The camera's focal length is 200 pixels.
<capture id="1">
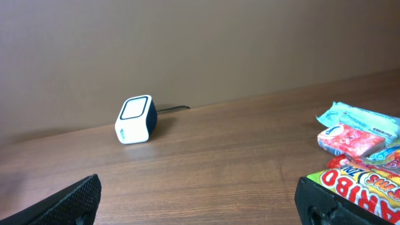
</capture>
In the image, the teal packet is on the right.
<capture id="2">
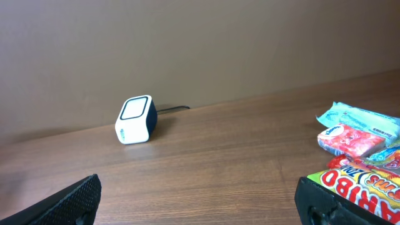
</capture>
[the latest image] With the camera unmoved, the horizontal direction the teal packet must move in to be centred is left.
